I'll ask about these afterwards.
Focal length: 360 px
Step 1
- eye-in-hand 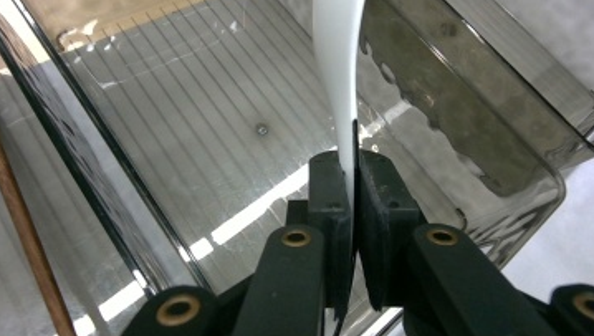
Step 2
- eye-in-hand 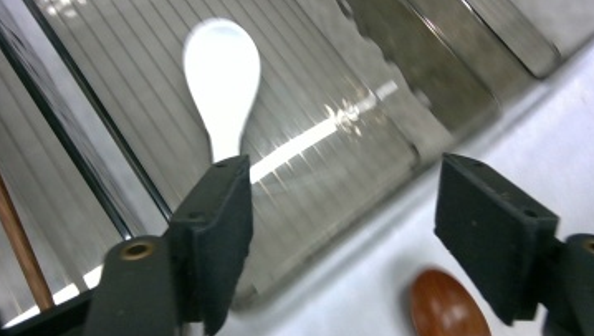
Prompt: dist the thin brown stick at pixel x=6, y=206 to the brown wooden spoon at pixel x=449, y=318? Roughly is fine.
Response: Looks like 22 centimetres.

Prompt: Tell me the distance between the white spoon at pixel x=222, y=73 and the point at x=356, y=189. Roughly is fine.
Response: About 11 centimetres apart.

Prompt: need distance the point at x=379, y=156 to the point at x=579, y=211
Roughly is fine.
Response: Looks like 16 centimetres.

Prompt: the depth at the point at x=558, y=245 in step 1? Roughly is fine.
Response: The camera is 23 centimetres from the point at x=558, y=245 in step 1.

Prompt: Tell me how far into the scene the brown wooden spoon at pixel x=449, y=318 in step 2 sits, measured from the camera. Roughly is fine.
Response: About 19 centimetres.

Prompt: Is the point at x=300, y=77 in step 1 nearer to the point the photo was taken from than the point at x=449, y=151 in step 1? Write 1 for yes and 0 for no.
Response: 0

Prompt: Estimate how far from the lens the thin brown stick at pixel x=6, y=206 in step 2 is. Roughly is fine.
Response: Looks like 16 centimetres.

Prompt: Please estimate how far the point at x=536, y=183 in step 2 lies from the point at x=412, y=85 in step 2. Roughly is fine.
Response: Roughly 11 centimetres.

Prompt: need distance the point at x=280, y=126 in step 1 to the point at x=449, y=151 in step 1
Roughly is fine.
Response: Close to 11 centimetres.

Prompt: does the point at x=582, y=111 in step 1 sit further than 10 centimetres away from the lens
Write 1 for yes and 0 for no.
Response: 1

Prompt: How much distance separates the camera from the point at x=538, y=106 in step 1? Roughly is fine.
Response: Close to 18 centimetres.

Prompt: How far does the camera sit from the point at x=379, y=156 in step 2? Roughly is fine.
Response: Around 23 centimetres.

